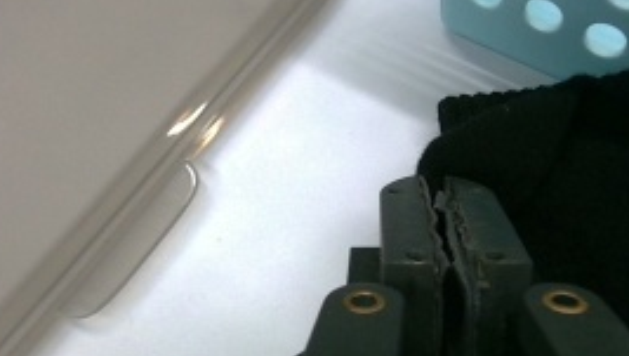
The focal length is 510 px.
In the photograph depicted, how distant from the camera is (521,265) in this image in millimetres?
68

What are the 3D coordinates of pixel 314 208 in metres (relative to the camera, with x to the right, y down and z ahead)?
(0.000, 0.007, 0.126)

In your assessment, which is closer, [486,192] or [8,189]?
[486,192]

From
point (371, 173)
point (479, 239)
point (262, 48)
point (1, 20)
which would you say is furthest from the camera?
point (1, 20)

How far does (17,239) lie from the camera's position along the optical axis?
136mm

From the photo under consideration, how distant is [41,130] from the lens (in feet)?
0.490

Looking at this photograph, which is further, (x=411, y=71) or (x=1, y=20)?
(x=1, y=20)

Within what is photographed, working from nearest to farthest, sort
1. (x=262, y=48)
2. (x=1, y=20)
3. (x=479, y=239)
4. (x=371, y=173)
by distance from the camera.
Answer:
(x=479, y=239) < (x=371, y=173) < (x=262, y=48) < (x=1, y=20)

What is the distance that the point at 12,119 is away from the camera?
0.153m

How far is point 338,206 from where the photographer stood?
125mm

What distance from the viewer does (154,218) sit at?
0.132 metres

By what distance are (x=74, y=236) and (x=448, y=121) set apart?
94mm

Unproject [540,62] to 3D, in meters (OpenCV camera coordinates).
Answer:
(0.058, -0.030, 0.124)

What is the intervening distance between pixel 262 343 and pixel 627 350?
79mm

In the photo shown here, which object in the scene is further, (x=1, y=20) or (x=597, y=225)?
(x=1, y=20)

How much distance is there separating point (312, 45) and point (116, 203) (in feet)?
0.218

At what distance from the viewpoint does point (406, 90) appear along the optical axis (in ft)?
0.445

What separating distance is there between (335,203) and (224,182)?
1.14 inches

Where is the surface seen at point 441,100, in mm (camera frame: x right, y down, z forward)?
(33, -20, 129)

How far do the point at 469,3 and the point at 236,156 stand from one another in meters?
0.070

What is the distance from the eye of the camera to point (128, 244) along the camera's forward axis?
0.426ft

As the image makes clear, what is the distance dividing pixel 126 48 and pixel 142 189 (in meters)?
0.048

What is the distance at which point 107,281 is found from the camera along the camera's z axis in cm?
12.7
